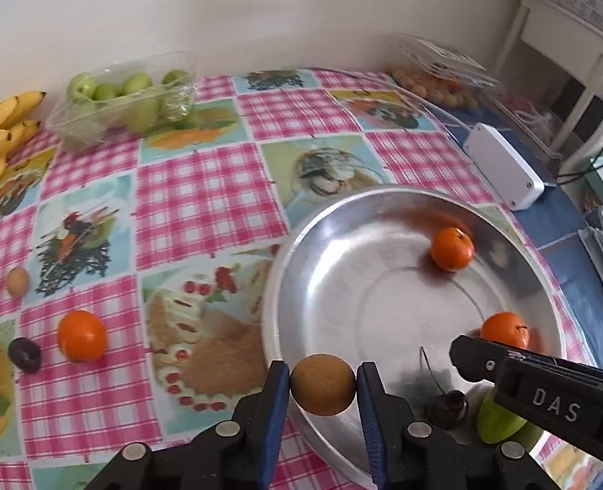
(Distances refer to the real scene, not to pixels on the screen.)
As the crow flies, the spot at (112, 420) to the spot at (194, 35) is 44.7 cm.
As the crow flies, the spot at (461, 152) to the spot at (326, 351) is 31.0 cm.
As the crow flies, the spot at (419, 309) to the spot at (330, 376) is 13.1 cm.
The estimated depth of the spot at (326, 351) from the camera is 18.8 cm.
Of the spot at (194, 35) and the spot at (419, 309), the camera is farther from the spot at (194, 35).
